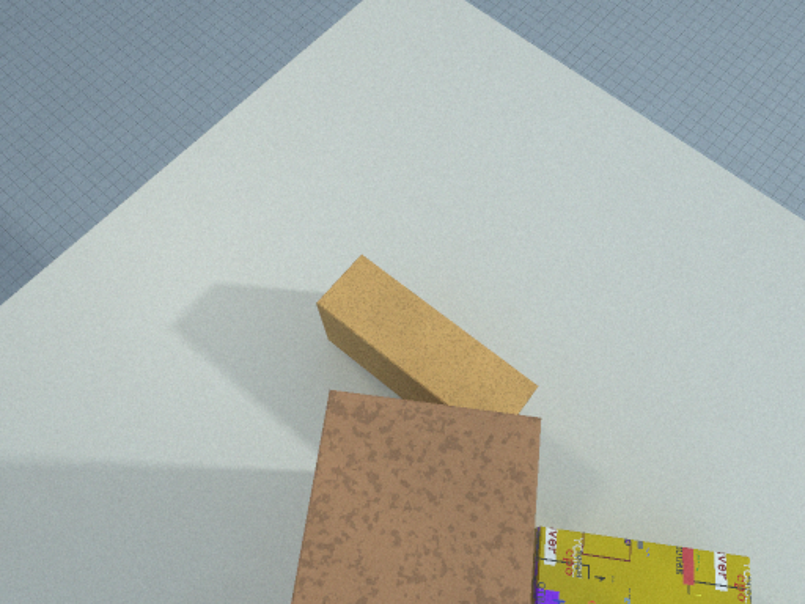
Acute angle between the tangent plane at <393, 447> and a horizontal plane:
0 deg
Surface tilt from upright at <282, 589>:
90 deg
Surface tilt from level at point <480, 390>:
0 deg
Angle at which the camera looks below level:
68 deg
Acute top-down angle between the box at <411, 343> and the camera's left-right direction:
39 deg
